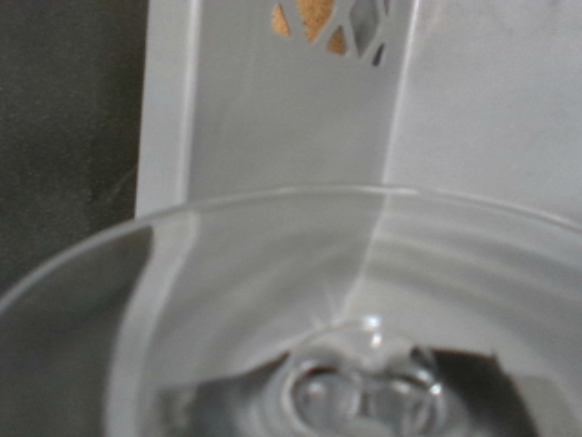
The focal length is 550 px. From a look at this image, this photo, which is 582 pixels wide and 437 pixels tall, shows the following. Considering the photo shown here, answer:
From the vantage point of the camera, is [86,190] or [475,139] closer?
[475,139]

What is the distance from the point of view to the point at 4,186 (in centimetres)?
25.5

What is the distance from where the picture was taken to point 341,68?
0.185m

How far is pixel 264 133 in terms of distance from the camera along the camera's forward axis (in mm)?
158

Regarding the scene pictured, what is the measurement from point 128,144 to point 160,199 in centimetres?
18.5

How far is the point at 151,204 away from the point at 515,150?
134 millimetres

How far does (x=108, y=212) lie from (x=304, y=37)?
189 millimetres

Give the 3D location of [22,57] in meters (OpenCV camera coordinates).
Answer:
(-0.124, -0.071, 0.250)

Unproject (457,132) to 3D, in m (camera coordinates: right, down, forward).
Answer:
(0.060, -0.033, 0.213)

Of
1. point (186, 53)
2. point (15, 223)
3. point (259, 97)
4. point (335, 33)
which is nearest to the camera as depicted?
point (186, 53)

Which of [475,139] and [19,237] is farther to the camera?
[19,237]

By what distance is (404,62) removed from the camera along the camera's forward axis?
0.720 ft

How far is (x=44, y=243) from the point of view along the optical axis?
11.07 inches

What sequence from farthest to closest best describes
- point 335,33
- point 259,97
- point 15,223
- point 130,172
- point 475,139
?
point 130,172 → point 15,223 → point 475,139 → point 335,33 → point 259,97

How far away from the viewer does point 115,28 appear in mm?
288

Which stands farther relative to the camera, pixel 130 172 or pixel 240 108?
pixel 130 172

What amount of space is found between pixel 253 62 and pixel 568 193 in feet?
0.399

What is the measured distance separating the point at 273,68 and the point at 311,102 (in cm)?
2.4

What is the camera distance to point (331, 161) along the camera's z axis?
0.634 feet

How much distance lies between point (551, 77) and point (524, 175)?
35mm

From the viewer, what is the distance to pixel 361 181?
21.6cm

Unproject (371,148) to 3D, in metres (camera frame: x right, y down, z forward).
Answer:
(0.028, -0.027, 0.217)

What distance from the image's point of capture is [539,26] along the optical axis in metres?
0.192
